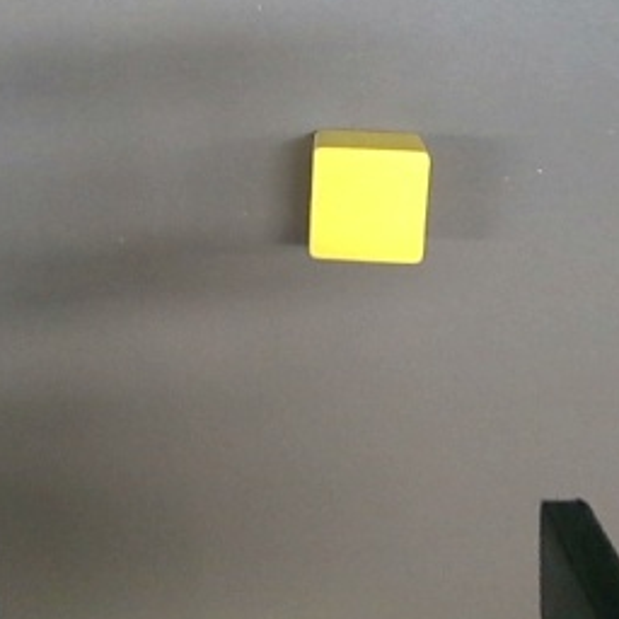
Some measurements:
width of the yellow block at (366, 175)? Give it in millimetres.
50 millimetres.
